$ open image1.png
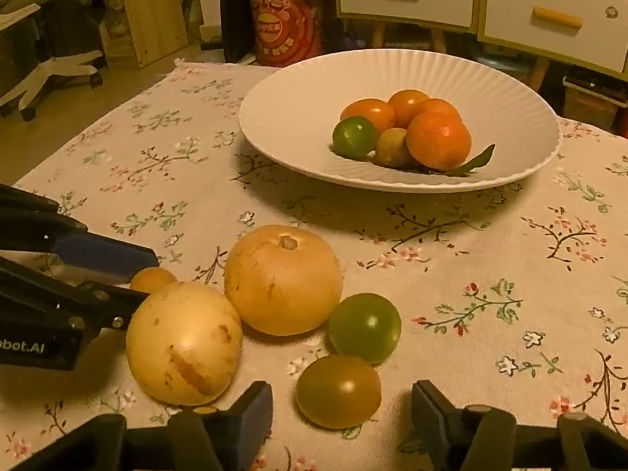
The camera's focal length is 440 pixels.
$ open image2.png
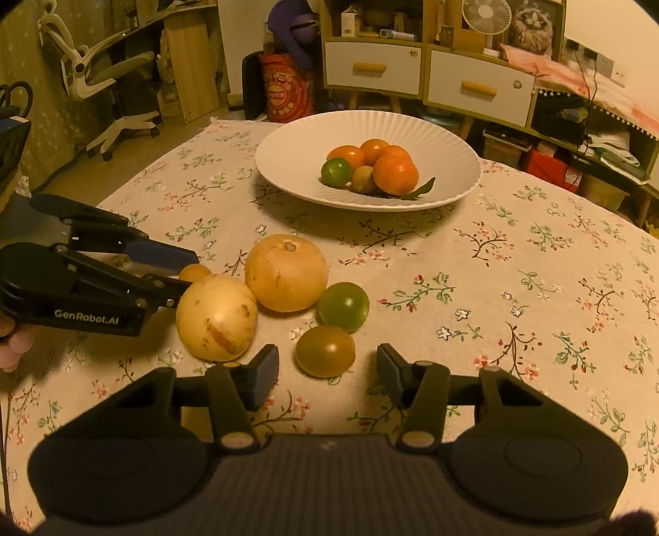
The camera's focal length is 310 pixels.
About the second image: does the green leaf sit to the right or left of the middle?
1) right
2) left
1) right
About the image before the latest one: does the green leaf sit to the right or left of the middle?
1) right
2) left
1) right
